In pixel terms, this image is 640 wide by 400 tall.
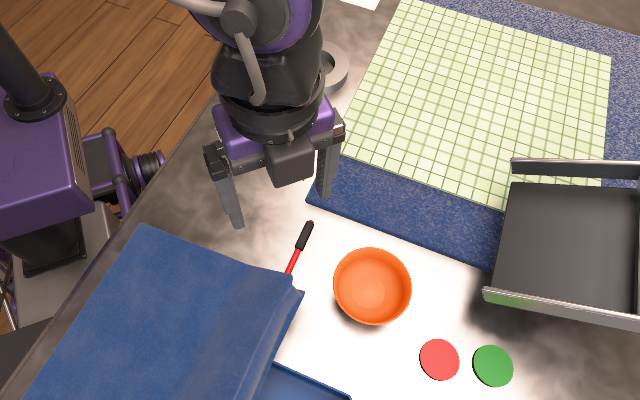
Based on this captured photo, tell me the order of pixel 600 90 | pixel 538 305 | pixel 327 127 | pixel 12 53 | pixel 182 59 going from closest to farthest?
pixel 327 127 < pixel 538 305 < pixel 12 53 < pixel 600 90 < pixel 182 59

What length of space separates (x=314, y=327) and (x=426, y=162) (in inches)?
12.99

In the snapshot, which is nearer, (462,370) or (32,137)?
(462,370)

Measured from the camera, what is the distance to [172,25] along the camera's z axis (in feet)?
6.60

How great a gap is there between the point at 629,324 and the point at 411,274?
0.27 m

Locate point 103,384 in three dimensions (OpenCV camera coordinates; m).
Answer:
(-0.259, 0.221, 0.495)

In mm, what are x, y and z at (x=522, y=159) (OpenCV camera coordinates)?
(290, -58, 592)

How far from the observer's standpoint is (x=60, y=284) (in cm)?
87.1

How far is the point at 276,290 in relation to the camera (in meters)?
0.53

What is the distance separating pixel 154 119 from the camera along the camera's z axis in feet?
5.70

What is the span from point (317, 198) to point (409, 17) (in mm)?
479

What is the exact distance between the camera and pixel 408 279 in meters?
0.58

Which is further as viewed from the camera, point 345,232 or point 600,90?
point 600,90

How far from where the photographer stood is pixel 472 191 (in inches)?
26.73

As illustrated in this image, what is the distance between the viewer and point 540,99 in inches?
30.82

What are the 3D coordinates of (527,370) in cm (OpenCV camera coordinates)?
(28.4, 23.4, 56.7)

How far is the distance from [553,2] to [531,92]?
32.6 centimetres

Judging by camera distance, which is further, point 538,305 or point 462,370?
point 462,370

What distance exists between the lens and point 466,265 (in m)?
0.64

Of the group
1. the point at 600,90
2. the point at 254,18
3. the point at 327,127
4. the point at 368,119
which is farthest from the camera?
the point at 600,90

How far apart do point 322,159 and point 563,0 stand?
91.7 cm

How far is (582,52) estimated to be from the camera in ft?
2.79

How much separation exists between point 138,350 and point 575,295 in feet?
1.78
